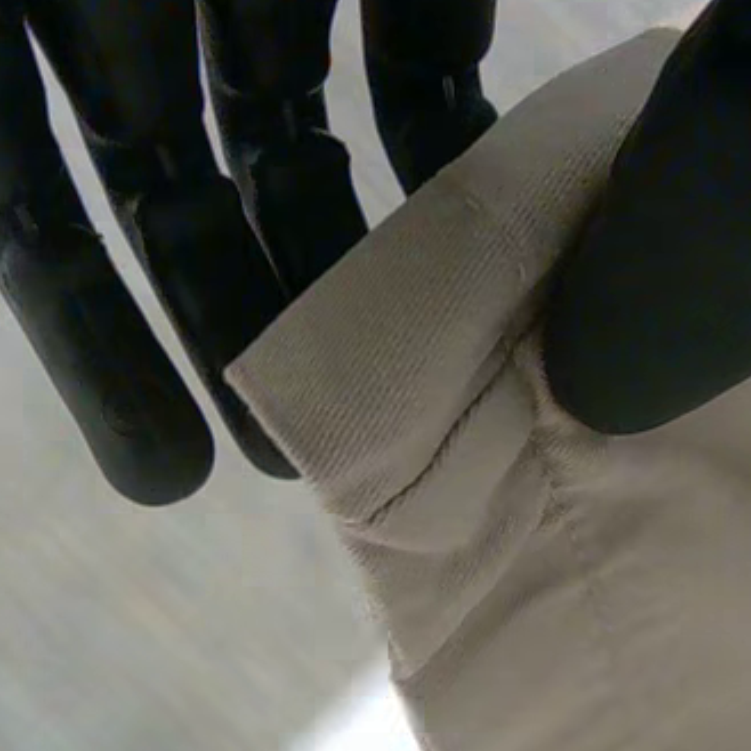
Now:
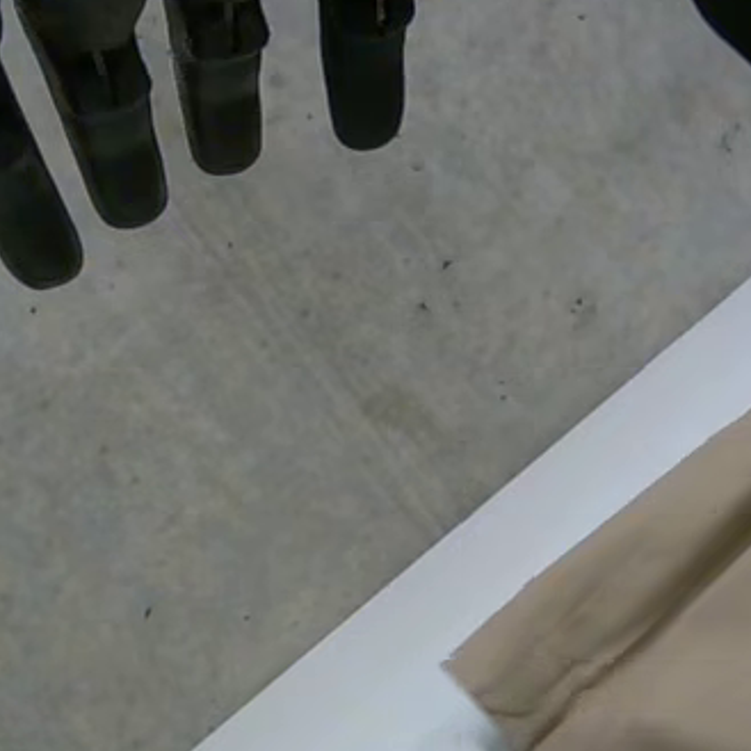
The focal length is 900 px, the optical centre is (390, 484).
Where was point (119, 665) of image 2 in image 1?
[290, 610]
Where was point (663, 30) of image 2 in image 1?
out of view
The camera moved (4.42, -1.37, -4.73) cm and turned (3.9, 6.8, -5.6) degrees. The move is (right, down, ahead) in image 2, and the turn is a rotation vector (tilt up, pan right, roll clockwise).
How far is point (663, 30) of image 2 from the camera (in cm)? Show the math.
In image 1: out of view, so can't triangulate
Depth ≈ 75.6 cm
